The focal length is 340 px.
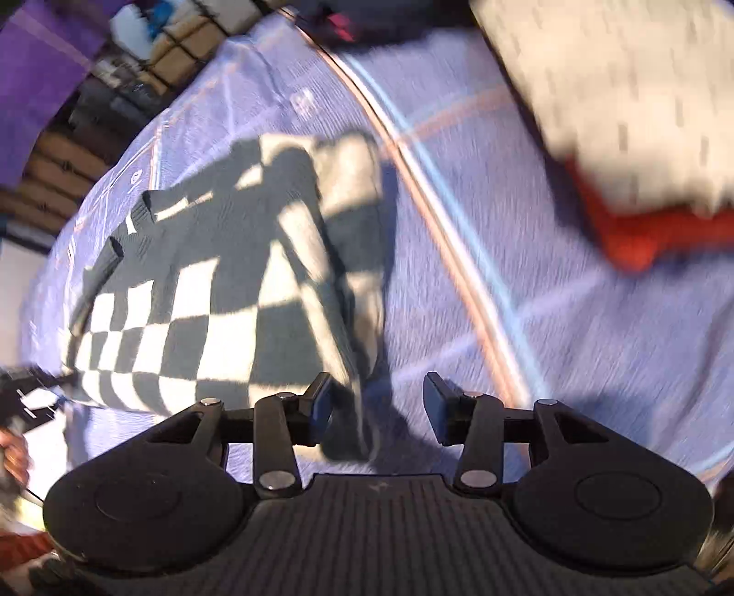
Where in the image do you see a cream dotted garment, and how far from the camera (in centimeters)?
[620, 92], 10.1 centimeters

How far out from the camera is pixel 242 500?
4.9cm

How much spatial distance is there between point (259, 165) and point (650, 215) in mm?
290

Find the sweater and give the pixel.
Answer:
[220,275]

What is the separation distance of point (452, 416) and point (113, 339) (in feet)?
1.348

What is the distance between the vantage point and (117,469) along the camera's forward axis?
4.7 centimetres

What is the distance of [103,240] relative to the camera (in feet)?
1.376

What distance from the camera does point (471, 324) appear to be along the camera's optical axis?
0.192 m

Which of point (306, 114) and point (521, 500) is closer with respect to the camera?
point (521, 500)

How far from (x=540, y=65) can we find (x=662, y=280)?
0.144 m

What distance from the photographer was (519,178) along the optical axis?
0.199 meters

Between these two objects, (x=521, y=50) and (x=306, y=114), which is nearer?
(x=521, y=50)

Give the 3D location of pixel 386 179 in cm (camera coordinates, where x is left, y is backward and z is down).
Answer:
(-0.6, -23.7, -9.0)

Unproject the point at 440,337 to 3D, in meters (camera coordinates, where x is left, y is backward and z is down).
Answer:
(-0.036, -0.197, 0.020)

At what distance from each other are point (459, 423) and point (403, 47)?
13.04 inches

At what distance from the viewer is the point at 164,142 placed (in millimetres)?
404

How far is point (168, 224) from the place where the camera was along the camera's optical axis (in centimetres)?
32.0

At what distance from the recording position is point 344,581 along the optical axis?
0.115 feet

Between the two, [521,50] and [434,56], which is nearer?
[521,50]
